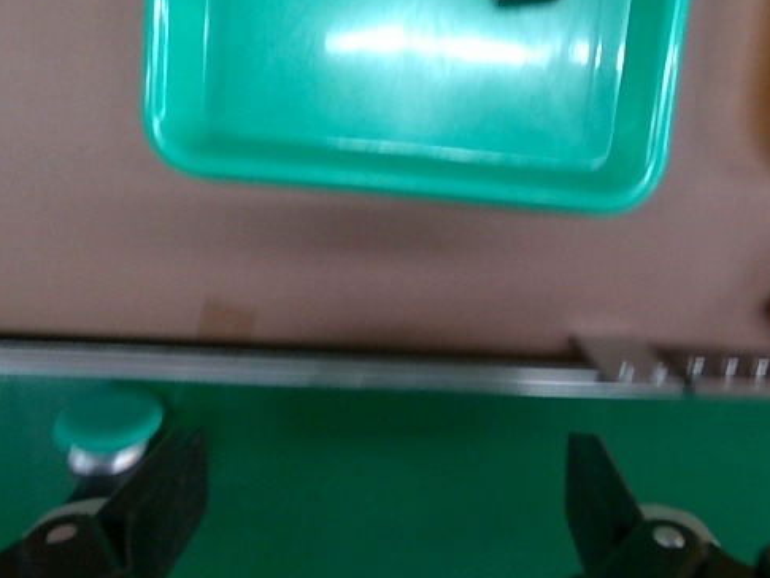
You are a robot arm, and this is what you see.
Comparing how far the green tray seen at (335,48) and the green button seen at (108,421) are from the camera, the farther is the green tray.
The green tray seen at (335,48) and the green button seen at (108,421) sit about two hundred one millimetres from each other.
End to end, the green button seen at (108,421) spans about forty-five millimetres.
